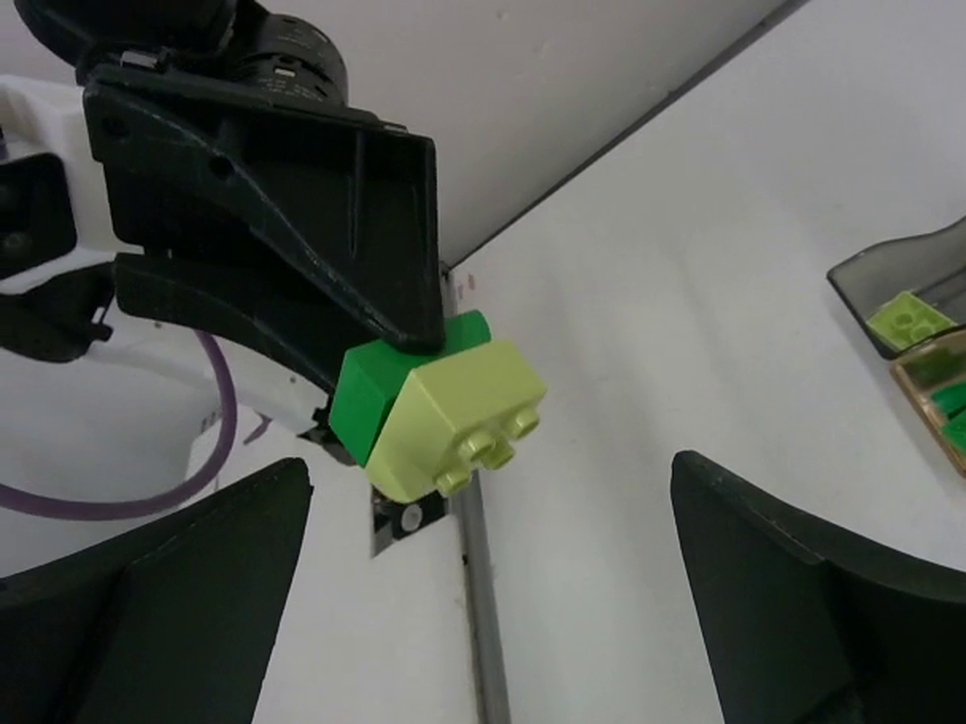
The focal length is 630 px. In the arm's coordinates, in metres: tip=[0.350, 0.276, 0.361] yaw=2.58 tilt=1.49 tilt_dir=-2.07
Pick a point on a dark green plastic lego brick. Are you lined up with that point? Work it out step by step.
Dark green plastic lego brick: at (375, 369)
Where the gripper would land, going straight down: (489, 466)
Offset right in the image ~ -0.022 m
Offset up in the image ~ 0.026 m
Image right, in the arm's axes = (cos(yaw), sin(yaw)) = (cos(2.58), sin(2.58)) = (-0.846, 0.533)
Image up, in the arm's axes = (-sin(yaw), cos(yaw)) = (-0.533, -0.846)
Move = offset right * image right + offset up * image up = -0.022 * (-0.846, 0.533) + 0.026 * (-0.533, -0.846) = (0.005, -0.034) m
Goal = tip + move = (0.350, 0.276) + (0.005, -0.034) = (0.355, 0.242) m
Length of the move = sqrt(0.005**2 + (-0.034)**2) = 0.034 m
Lined up (within 0.02 m)? 0.034 >= 0.02, so no
